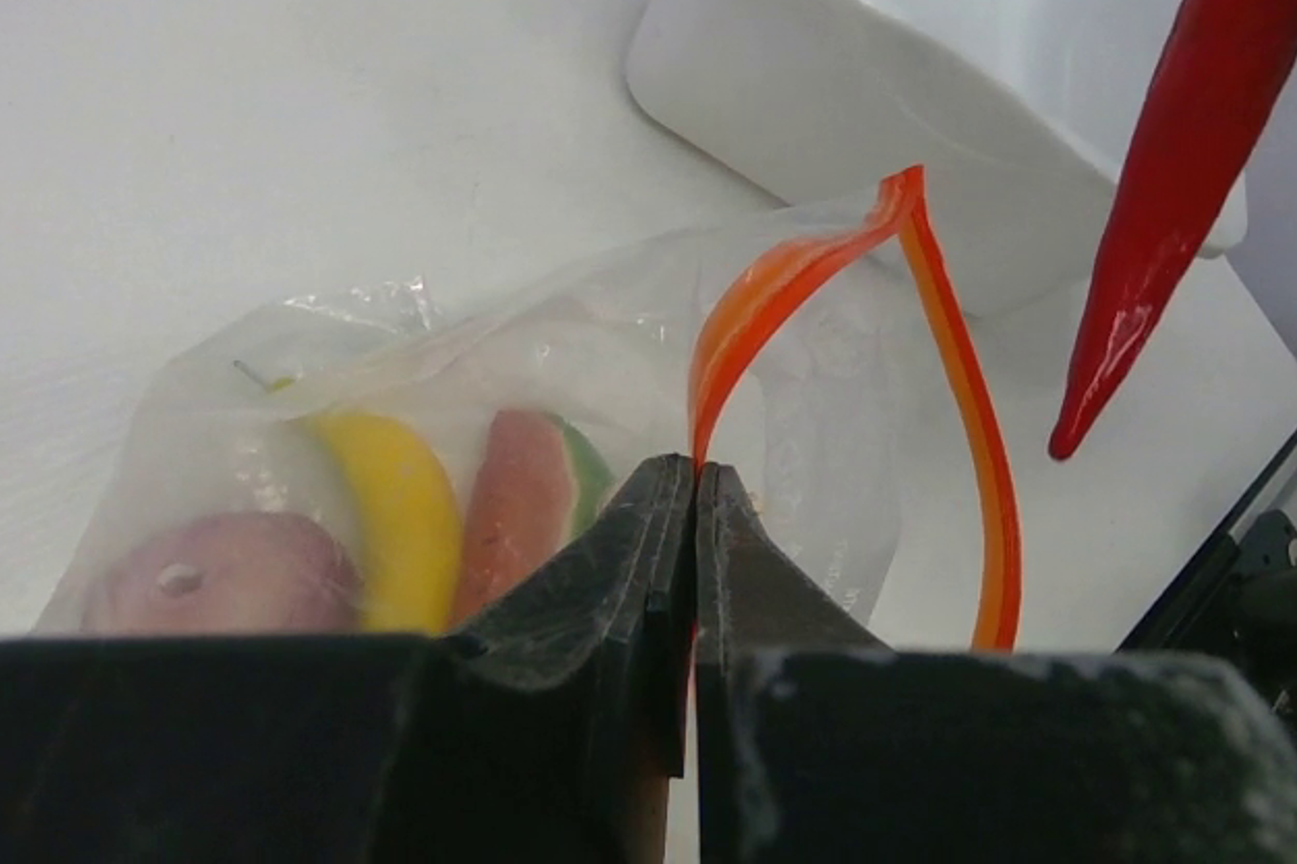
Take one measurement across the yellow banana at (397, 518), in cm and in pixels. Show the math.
Physical span: about 3.2 cm
Opposite edges: (361, 528), (455, 503)
Apparent span = sqrt((455 - 361)^2 + (528 - 503)^2) = 97 px
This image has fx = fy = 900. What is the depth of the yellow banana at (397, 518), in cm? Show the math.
Distance = focal length * physical span / apparent span = 900 * 3.2 / 97 = 29.7 cm
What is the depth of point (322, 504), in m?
0.31
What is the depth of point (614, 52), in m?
0.47
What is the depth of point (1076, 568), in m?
0.49
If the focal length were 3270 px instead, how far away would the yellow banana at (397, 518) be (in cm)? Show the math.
Distance = focal length * physical span / apparent span = 3270 * 3.2 / 97 = 107.9 cm
